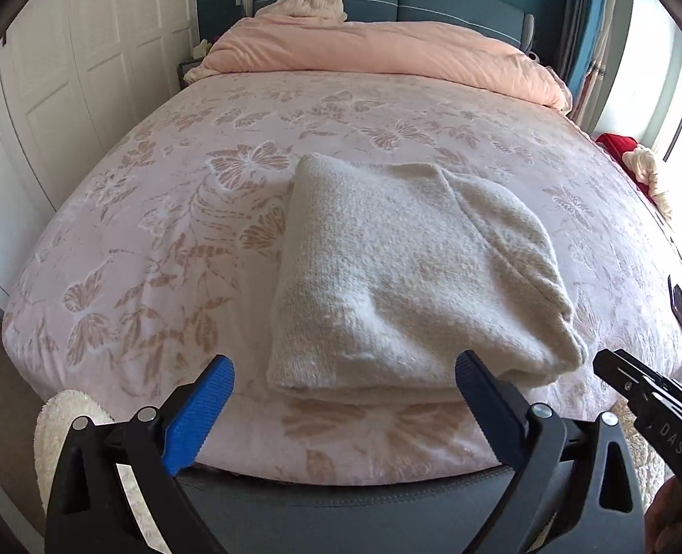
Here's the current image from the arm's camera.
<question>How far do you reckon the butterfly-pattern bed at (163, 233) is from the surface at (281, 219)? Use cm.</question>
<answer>14.8 centimetres</answer>
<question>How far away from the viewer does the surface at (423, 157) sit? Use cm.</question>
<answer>41.1 centimetres</answer>
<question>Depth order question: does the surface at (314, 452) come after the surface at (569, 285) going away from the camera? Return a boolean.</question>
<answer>false</answer>
